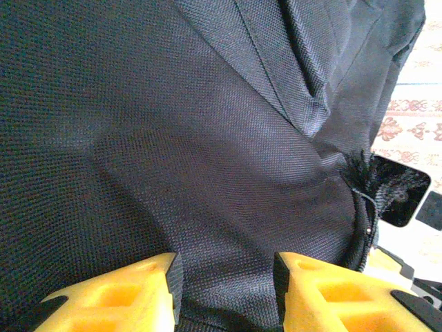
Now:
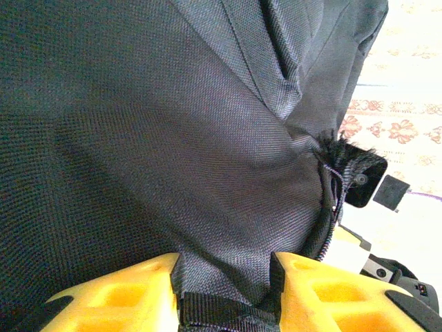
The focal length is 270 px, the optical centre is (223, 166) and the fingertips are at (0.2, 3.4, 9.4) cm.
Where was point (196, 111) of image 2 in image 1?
[220, 132]
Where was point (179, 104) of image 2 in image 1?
[203, 126]
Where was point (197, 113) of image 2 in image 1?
[222, 134]
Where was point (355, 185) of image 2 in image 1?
[393, 204]
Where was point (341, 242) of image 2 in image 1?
[378, 270]
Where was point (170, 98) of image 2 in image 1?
[195, 120]
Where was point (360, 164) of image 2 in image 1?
[394, 188]
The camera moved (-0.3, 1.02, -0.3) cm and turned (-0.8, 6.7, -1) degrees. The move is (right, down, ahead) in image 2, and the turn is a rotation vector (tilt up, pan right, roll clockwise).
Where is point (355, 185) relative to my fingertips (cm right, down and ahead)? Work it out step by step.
Match in image 1: (393, 204)
Lens distortion: small
With the camera's turn undone = (393, 204) rotated by (0.8, -6.7, 1) degrees = (351, 200)
Shift in y = 200 - 185 = 15 px
Pixels from centre = 200 - 166 = 34 px
Depth = (focal length * move down - pixels from centre * move ahead) / shift = (270 * 1.02 - 34 * (-0.3)) / 15 = (275.4 - (-10.2)) / 15 = 285.6 / 15 = 19.0 cm
Right of the camera = (x - centre x) * depth / focal length = (355 - 223) * 19.0 / 270 = 9.3 cm
Down from the camera = (y - centre y) * depth / focal length = (185 - 166) * 19.0 / 270 = 1.3 cm
Offset = (right, down, depth) - fingertips = (9.3, 1.3, 19.0) - (0.2, 3.4, 9.4) = (9.1, -2.1, 9.6) cm
Between the fingers? no
